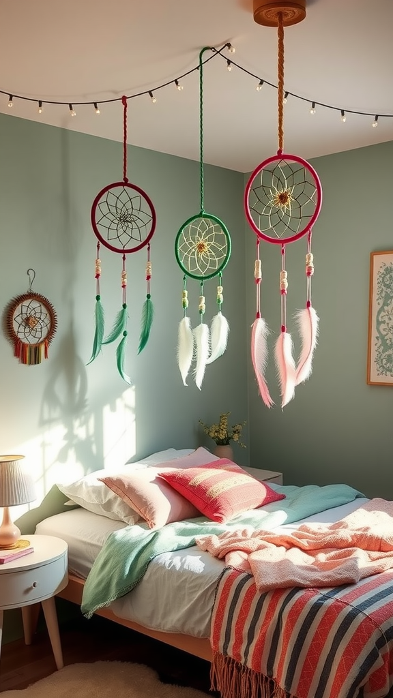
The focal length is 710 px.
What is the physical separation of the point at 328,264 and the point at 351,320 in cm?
39

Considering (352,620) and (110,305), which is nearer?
(352,620)

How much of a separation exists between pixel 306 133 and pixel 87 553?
98.7 inches

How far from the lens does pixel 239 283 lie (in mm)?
4965

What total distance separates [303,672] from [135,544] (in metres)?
0.99

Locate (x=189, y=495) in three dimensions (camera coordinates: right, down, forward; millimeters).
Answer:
(-35, 724, 3510)

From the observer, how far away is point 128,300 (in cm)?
416

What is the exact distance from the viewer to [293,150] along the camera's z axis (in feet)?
14.3

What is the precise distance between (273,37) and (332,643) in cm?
213

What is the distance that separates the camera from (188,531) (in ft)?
10.7

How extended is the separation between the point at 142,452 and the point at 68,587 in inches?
40.0

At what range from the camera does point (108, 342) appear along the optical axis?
3.74 m

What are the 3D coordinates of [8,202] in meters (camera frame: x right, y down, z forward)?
(-0.93, -0.73, 3.53)

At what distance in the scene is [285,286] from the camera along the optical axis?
2854 mm

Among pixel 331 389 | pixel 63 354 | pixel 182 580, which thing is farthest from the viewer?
pixel 331 389

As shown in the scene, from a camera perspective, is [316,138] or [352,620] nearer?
[352,620]

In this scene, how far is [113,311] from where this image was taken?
160 inches

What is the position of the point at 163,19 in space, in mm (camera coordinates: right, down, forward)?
(-113, -1125, 2432)

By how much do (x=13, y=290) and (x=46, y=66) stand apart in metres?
1.15

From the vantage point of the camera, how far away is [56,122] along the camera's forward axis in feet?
12.0

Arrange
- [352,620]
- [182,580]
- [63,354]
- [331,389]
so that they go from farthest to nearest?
1. [331,389]
2. [63,354]
3. [182,580]
4. [352,620]

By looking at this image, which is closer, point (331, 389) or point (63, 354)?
point (63, 354)

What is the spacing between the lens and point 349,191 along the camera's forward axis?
437cm
